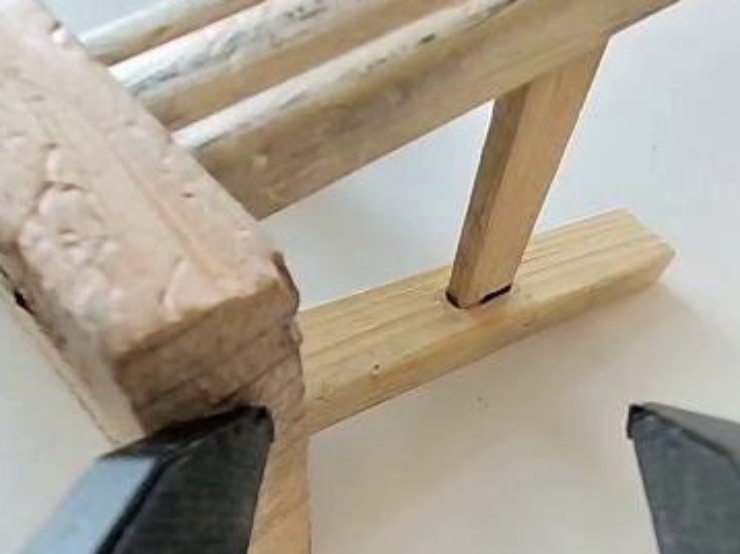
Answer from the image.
depth check: the spot at pixel 427,56 vs the spot at pixel 236,330, which is farther the spot at pixel 427,56
depth check: the spot at pixel 617,235 vs the spot at pixel 402,79, which is farther the spot at pixel 617,235
depth check: the spot at pixel 5,258 vs the spot at pixel 464,344, which is farther the spot at pixel 464,344
need distance the spot at pixel 402,79 to the spot at pixel 617,235 approximately 15.3 cm
please estimate depth for the spot at pixel 93,239 approximately 9.2 cm
Estimate the real-world distance between the spot at pixel 236,330 and the spot at pixel 5,258. approximately 3.1 cm
Could you tell me how far apart the spot at pixel 464,344 and the spot at pixel 427,56 really are? approximately 11.1 cm
